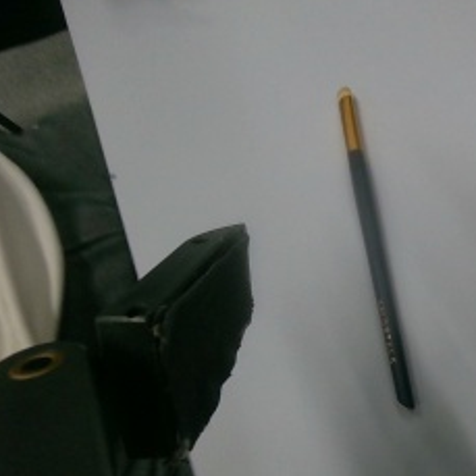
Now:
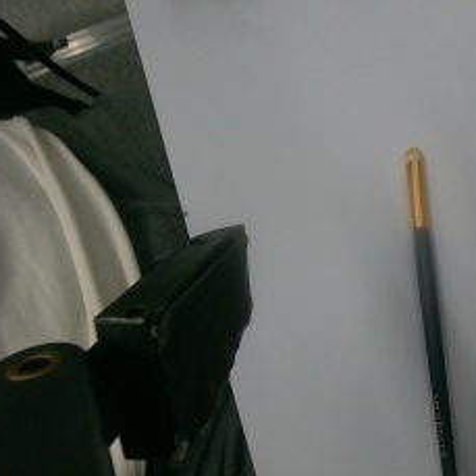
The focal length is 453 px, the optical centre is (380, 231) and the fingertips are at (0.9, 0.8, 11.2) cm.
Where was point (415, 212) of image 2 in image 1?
[349, 139]
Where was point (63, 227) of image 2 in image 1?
out of view
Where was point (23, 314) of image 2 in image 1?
out of view
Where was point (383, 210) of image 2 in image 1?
[317, 147]
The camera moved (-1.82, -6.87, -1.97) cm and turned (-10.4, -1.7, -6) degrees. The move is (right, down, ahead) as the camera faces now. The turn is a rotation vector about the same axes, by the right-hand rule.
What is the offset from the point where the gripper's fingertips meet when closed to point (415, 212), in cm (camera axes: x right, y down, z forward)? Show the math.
Same point in image 1: (349, 139)
Lens distortion: small
With the camera's turn undone = (349, 139) rotated by (10.4, 1.7, 6) degrees = (376, 47)
Disparity in y = 47 - 212 = -165 px
Pixels from centre = 47 - 231 = -184 px
Depth = (focal length · move down - pixels from centre · move ahead) / disparity = (453 · (-6.87) - (-184) · (-1.97)) / (-165) = (-3112.11 - 362.48) / (-165) = -3474.59 / (-165) = 21.1 cm
Right of the camera = (x - centre x) · depth / focal length = (415 - 380) · 21.1 / 453 = 1.6 cm
Down from the camera = (y - centre y) · depth / focal length = (212 - 231) · 21.1 / 453 = -0.9 cm
From the fingertips = (right, down, depth) - fingertips = (1.6, -0.9, 21.1) - (0.9, 0.8, 11.2) = (0.7, -1.7, 9.9) cm
If I closed now, would that point be between the fingertips? no
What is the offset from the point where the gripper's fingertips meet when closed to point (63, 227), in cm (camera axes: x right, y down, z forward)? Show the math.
Same point in image 1: out of view, so can't triangulate
Depth by eye ≈ 23.1 cm
Right of the camera ≈ -16.4 cm
Down from the camera ≈ -0.2 cm
From the fingertips = (right, down, depth) - fingertips = (-16.4, -0.2, 23.1) - (0.9, 0.8, 11.2) = (-17.3, -1.0, 11.9) cm
If I closed now, would that point be between the fingertips? no
